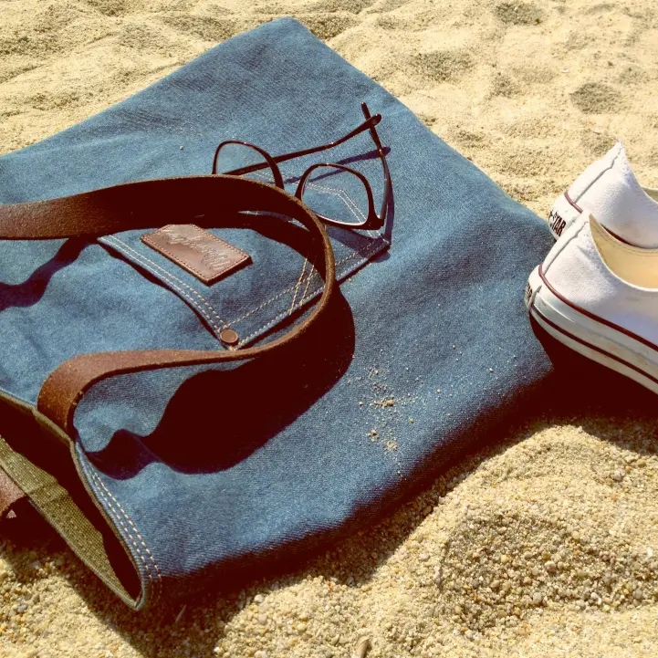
- Say the depth of the eyeglasses. Reply in plain English.
- 0.875 m from the camera.
- Could you figure out which of the spot at column 272, row 423 and the spot at column 241, row 76 is farther away? Reply in plain English.
- The farther one is the spot at column 241, row 76.
- In terms of distance to the camera, which is greater: the spot at column 213, row 523 or the spot at column 69, row 276? Reply in plain English.
- The spot at column 69, row 276.
- At what distance from the camera does the denim pocket appear? Reply in plain English.
- Its depth is about 0.777 m.
